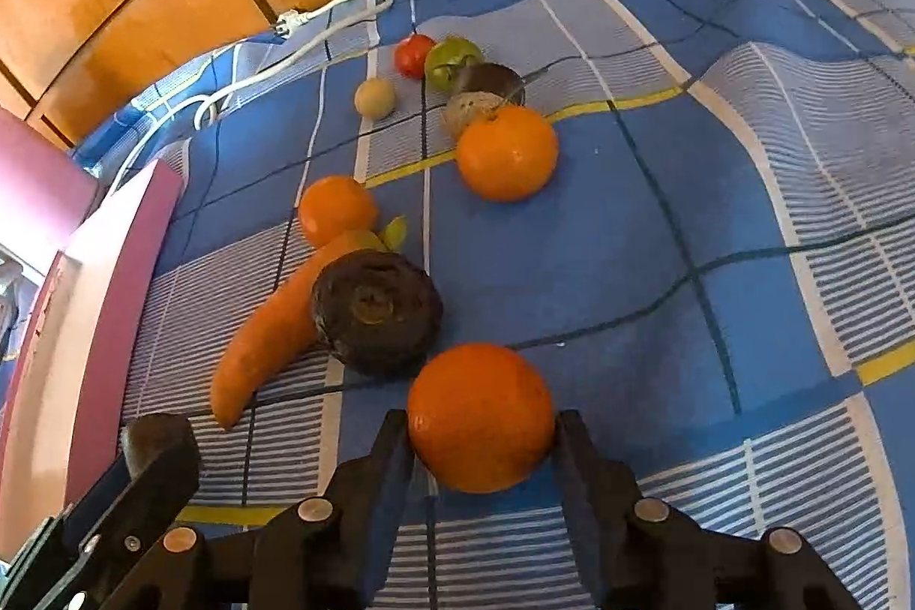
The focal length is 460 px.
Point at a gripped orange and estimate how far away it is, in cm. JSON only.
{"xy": [481, 406], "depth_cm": 10.3}
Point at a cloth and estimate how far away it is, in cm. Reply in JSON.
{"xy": [797, 267], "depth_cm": 12.2}
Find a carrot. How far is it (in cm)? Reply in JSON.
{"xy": [276, 332], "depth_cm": 15.8}
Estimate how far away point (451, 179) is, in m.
0.203
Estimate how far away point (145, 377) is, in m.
0.204
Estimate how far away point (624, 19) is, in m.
0.234
